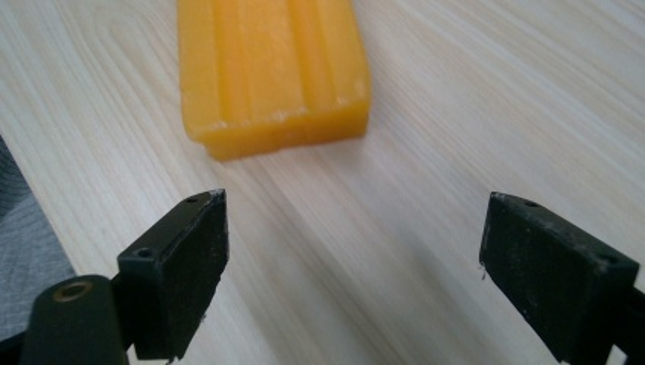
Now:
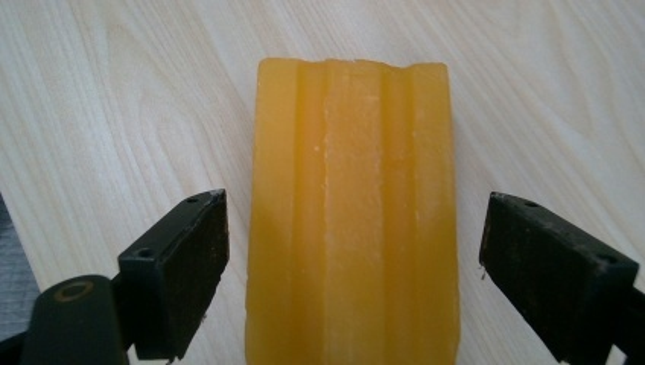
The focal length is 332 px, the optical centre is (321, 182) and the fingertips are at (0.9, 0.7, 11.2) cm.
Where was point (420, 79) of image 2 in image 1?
out of view
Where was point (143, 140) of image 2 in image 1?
[99, 40]
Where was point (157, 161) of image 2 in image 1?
[113, 53]
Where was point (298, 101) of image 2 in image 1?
out of view
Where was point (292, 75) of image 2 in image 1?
out of view
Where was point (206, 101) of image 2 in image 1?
[147, 2]
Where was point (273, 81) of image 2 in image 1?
out of view
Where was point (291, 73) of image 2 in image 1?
out of view
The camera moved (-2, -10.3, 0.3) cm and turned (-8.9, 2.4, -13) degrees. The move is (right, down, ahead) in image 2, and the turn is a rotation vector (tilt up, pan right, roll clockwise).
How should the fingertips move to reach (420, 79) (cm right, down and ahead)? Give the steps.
In image 1: out of view, so can't triangulate
Depth ~ 12.1 cm
Right of the camera = (x - centre x) * depth / focal length = (420 - 321) * 12.1 / 332 = 3.6 cm
Down from the camera = (y - centre y) * depth / focal length = (79 - 182) * 12.1 / 332 = -3.8 cm
From the fingertips = (right, down, depth) - fingertips = (3.6, -3.8, 12.1) - (0.9, 0.7, 11.2) = (2.7, -4.5, 0.9) cm
Between the fingers? no
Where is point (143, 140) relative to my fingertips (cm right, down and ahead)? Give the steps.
In image 1: (99, 40)
Lens distortion: small
With the camera's turn undone = (99, 40) rotated by (8.9, -2.4, 13) degrees = (104, -87)
Shift in y = -87 - 140 = -227 px
Pixels from centre = -87 - 182 = -269 px
Depth = (focal length * move down - pixels from centre * move ahead) / shift = (332 * (-10.3) - (-269) * 0.3) / (-227) = (-3419.6 - (-80.7)) / (-227) = -3338.9 / (-227) = 14.7 cm
Right of the camera = (x - centre x) * depth / focal length = (143 - 321) * 14.7 / 332 = -7.9 cm
Down from the camera = (y - centre y) * depth / focal length = (140 - 182) * 14.7 / 332 = -1.9 cm
From the fingertips = (right, down, depth) - fingertips = (-7.9, -1.9, 14.7) - (0.9, 0.7, 11.2) = (-8.8, -2.6, 3.5) cm
Between the fingers? no
